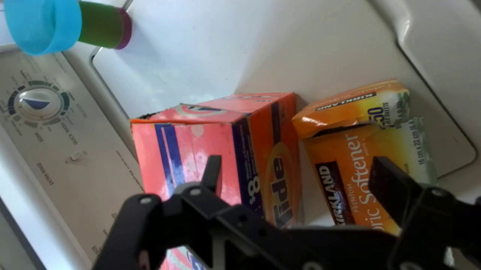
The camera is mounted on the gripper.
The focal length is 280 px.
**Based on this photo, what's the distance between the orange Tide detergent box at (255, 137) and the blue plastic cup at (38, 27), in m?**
They're about 0.405m apart.

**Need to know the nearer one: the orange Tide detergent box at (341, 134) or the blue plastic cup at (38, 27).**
The orange Tide detergent box, it seems.

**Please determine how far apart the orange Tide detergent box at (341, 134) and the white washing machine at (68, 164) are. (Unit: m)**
The distance is about 0.462m.

